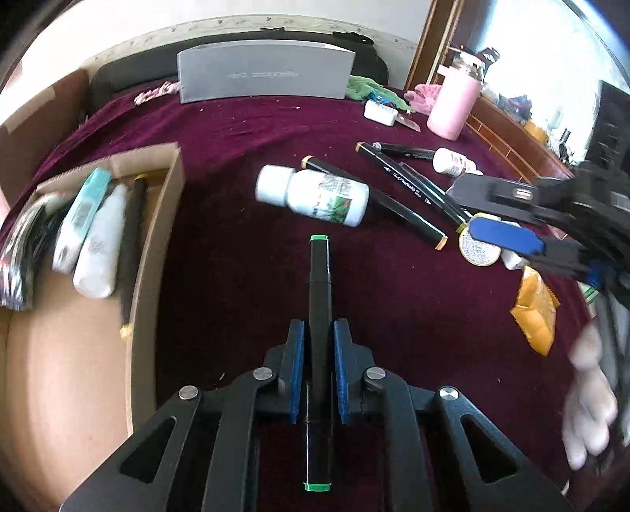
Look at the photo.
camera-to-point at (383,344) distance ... 13cm.
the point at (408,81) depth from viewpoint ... 114cm.
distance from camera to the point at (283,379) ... 8cm.
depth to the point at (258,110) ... 28cm.
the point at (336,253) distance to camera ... 16cm.
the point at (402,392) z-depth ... 7cm.
